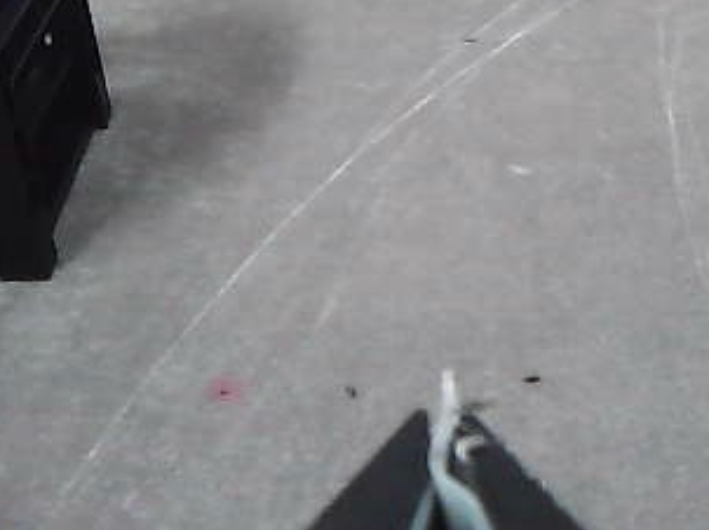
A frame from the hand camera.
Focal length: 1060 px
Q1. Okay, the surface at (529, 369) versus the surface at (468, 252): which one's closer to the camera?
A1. the surface at (529, 369)

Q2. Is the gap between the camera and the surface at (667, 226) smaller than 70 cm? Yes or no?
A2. yes

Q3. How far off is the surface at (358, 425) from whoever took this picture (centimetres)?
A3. 29.8 cm

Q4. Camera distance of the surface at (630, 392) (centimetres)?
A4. 30.1 cm

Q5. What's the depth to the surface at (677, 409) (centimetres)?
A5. 29.4 cm

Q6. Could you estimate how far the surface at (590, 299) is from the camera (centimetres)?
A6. 33.6 cm

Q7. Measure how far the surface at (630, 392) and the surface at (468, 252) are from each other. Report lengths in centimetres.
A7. 8.4 cm

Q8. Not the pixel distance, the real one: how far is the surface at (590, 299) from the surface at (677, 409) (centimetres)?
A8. 5.4 cm

